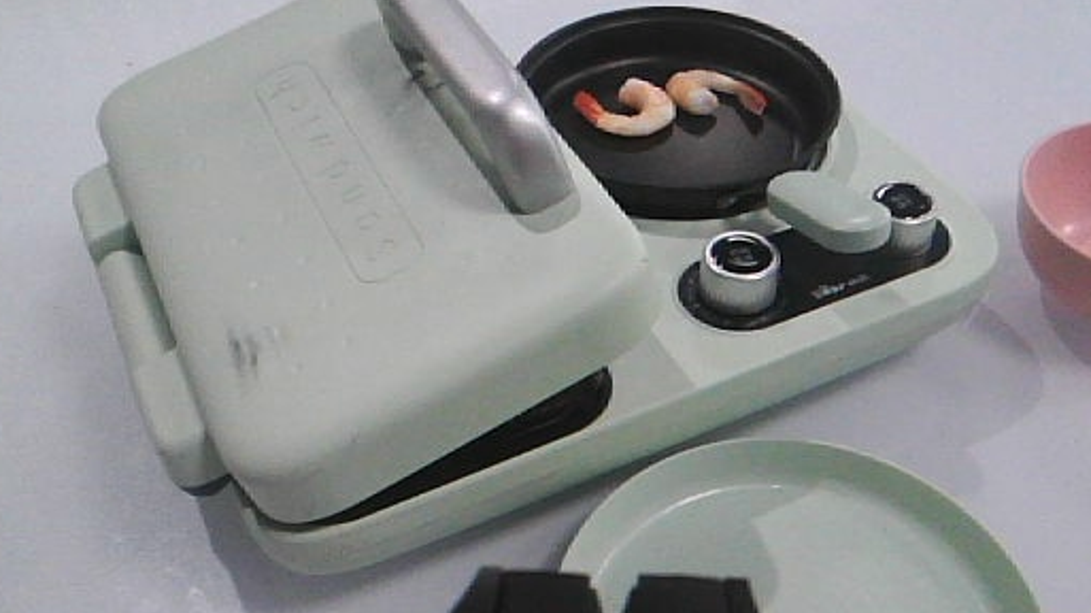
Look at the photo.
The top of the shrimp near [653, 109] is 3 in above the table.
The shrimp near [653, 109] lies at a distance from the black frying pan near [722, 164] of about 2 in.
